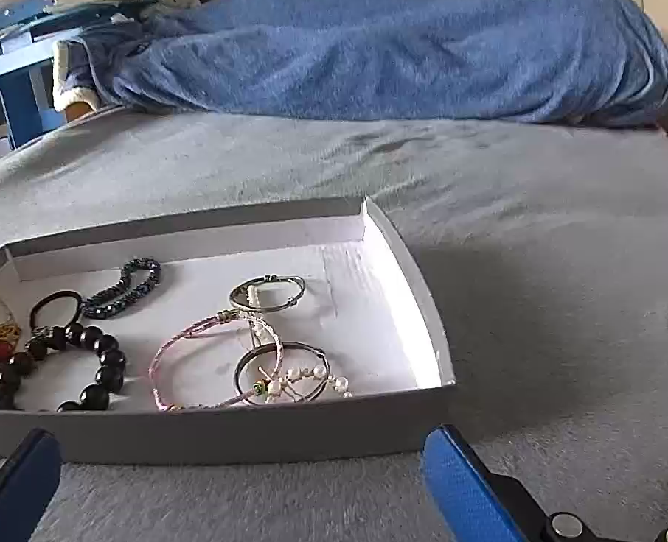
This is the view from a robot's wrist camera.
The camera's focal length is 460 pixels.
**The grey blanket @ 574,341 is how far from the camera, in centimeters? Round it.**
24 centimeters, roughly.

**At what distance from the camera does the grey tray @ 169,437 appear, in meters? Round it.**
Roughly 0.16 meters from the viewpoint.

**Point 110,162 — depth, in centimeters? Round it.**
Somewhere near 61 centimeters.

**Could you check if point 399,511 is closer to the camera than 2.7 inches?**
no

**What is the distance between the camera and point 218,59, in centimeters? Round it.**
Point 218,59 sits about 88 centimeters away.

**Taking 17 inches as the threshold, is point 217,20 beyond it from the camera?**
yes

